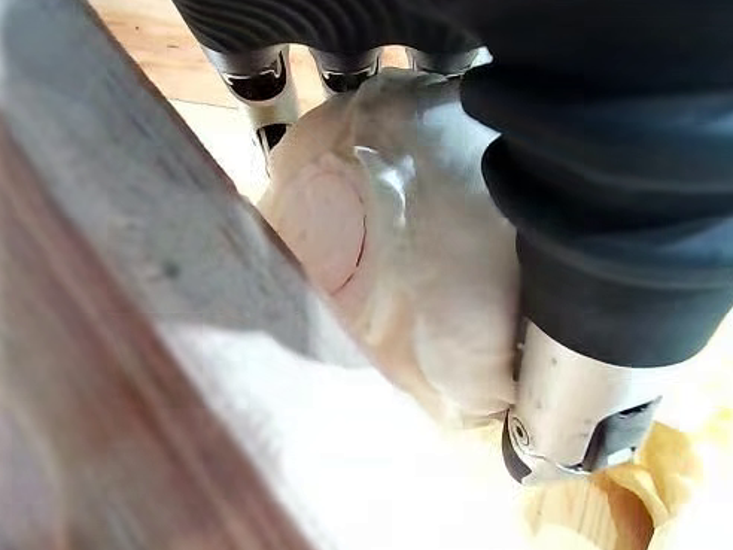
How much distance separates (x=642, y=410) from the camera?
66 mm

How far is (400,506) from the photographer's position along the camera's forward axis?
0.054 m

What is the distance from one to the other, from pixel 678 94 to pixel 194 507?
0.070 m

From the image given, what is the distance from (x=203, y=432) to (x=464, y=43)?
84 millimetres

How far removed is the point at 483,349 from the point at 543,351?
1.1 centimetres

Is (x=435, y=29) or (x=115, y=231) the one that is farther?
(x=435, y=29)

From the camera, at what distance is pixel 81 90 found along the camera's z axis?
2.81 inches

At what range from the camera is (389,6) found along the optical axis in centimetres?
8.4

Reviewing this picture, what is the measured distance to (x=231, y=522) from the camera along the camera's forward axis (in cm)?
5.3

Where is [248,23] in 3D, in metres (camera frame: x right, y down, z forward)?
(-0.023, -0.049, 0.094)

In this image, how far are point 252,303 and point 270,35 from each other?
2.44 inches

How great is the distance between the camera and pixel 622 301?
0.199 ft

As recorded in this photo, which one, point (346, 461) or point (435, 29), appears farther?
point (435, 29)

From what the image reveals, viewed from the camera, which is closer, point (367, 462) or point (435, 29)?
point (367, 462)

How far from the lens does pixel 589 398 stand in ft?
0.216

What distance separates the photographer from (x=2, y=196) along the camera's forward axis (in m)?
0.066

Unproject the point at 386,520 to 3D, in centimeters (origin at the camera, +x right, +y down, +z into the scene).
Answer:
(0.3, 3.0, 5.4)

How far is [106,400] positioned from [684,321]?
0.078 metres

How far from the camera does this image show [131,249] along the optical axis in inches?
2.51

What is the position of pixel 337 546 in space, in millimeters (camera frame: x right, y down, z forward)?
(-3, 32, 52)
